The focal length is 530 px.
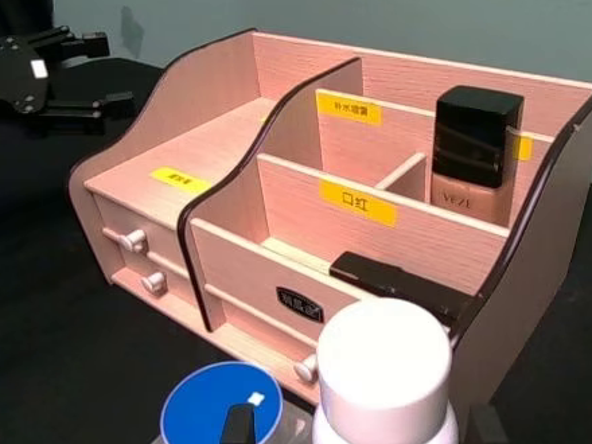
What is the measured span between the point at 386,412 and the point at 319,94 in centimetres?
25.6

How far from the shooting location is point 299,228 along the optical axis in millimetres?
327

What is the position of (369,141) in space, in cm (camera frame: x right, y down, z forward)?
(4.7, -5.1, 33.6)

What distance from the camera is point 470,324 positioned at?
0.199 m

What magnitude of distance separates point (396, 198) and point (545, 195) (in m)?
0.071

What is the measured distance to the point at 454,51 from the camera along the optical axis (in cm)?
49.8

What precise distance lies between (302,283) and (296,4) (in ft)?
1.464

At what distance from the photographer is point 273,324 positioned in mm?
288

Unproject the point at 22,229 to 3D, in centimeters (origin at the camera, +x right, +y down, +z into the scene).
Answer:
(-24.1, 0.7, 48.6)

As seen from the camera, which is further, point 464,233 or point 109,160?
point 109,160

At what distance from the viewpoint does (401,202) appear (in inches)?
10.30

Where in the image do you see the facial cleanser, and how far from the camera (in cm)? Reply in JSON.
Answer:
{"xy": [384, 419], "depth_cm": 12.6}

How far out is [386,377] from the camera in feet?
0.420

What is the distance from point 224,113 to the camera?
0.438m

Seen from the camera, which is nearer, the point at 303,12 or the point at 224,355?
the point at 224,355

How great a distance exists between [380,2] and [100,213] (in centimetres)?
34.0

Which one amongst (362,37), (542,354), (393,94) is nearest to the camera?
(542,354)

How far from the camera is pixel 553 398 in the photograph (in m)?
0.274
